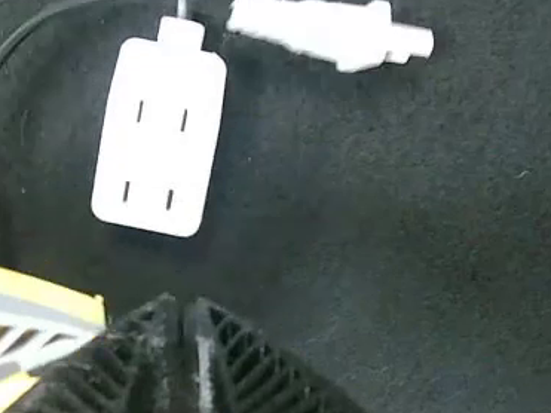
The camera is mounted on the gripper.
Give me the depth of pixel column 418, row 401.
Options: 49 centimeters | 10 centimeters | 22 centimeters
22 centimeters
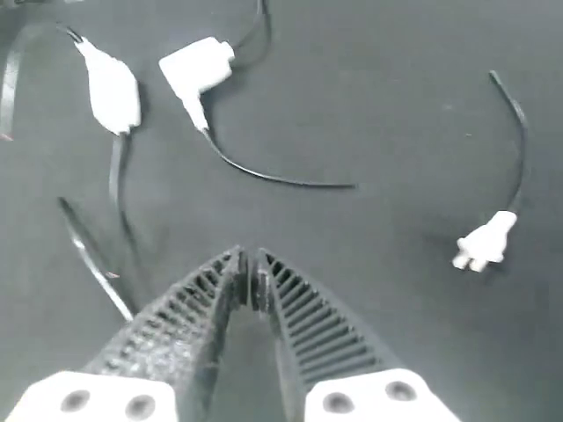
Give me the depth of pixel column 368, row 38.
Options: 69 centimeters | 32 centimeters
32 centimeters
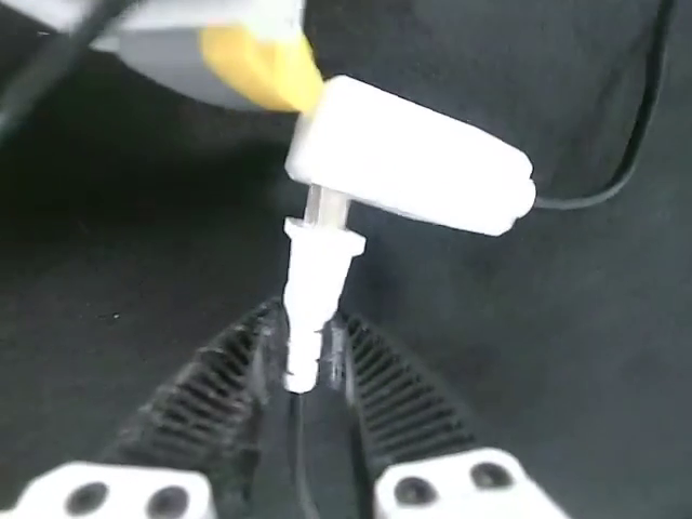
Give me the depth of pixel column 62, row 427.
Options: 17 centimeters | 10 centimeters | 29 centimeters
17 centimeters
